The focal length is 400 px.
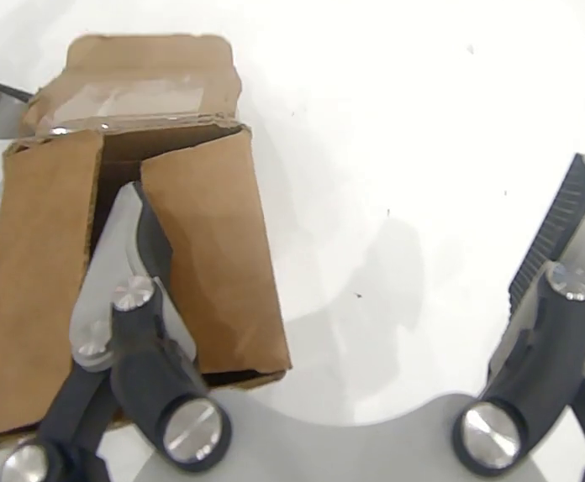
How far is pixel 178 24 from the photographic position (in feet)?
0.746

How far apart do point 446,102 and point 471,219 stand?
0.079 meters

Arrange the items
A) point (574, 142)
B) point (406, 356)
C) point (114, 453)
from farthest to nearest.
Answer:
point (574, 142), point (406, 356), point (114, 453)

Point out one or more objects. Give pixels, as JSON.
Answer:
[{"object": "carton", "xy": [31, 257]}]

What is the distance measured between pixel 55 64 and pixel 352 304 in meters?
0.205

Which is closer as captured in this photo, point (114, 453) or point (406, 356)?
point (114, 453)

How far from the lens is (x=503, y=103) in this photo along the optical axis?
9.72 inches

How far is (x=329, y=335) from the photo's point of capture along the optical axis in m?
0.206

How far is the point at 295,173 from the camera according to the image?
0.718 feet

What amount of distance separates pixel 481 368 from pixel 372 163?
121 mm

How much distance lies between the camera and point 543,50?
262 millimetres

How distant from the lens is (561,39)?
26.7 centimetres

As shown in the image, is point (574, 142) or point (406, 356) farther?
point (574, 142)

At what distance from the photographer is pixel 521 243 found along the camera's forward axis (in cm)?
22.7

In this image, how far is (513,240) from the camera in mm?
227

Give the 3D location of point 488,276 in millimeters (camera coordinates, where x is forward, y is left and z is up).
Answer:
(221, -113, -20)

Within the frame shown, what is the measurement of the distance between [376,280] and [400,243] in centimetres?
2.5

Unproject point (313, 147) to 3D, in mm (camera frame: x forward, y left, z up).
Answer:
(223, -16, 53)
